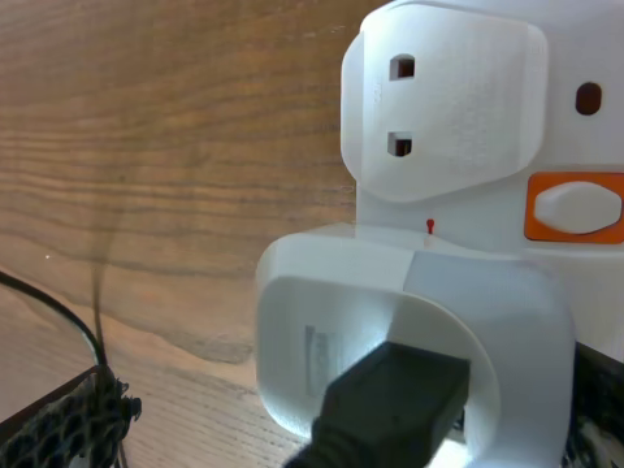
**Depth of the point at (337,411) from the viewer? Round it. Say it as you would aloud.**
Two inches

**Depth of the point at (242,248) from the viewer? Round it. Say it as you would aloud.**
Seven inches

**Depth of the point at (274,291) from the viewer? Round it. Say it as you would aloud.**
Four inches

